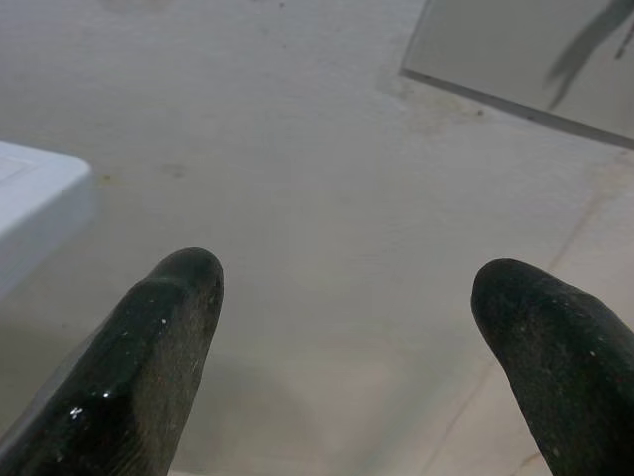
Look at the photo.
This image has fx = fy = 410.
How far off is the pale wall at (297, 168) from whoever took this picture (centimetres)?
The z-distance from the camera to the pale wall at (297, 168) is 42.5 cm.
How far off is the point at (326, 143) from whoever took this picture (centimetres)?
The z-distance from the camera to the point at (326, 143) is 41.1 cm.
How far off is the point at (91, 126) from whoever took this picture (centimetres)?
The z-distance from the camera to the point at (91, 126) is 39.3 cm.
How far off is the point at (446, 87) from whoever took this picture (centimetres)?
The z-distance from the camera to the point at (446, 87) is 38.4 cm.
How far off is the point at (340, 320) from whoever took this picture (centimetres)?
The z-distance from the camera to the point at (340, 320) is 54.6 cm.
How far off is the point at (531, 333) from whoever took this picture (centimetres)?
The z-distance from the camera to the point at (531, 333) is 7.8 cm.
